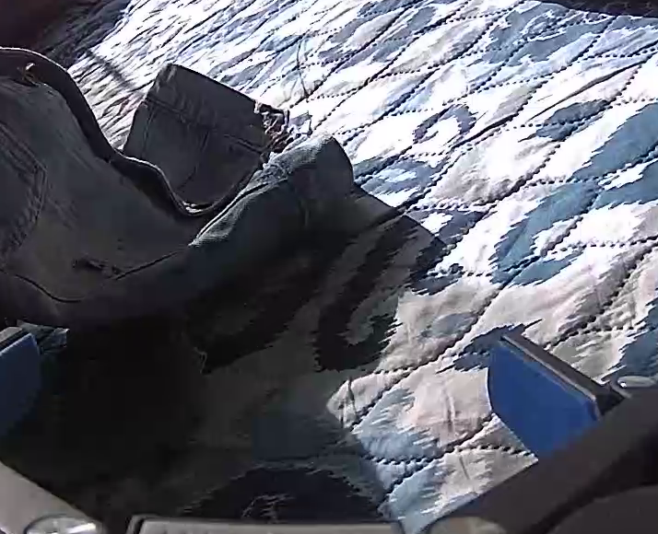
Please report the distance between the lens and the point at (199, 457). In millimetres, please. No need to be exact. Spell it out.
three hundred twelve millimetres

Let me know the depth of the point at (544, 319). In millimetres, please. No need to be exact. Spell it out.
two hundred sixty-eight millimetres

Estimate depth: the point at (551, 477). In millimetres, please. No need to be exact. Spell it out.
seventy-two millimetres

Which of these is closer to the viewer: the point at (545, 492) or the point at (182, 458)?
the point at (545, 492)

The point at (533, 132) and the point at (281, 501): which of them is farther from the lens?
the point at (533, 132)

